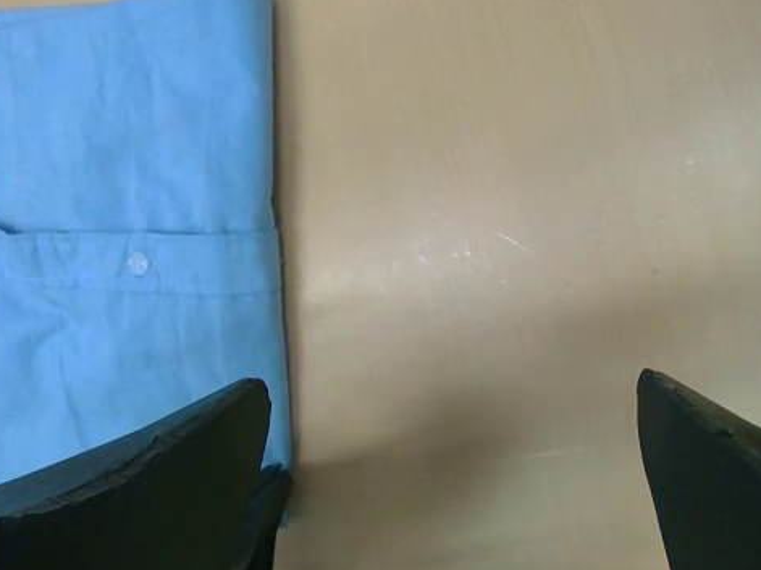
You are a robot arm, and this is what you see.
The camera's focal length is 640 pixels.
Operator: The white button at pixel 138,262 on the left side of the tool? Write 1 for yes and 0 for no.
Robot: 1
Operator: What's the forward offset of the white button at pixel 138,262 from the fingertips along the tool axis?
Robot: 138 millimetres.
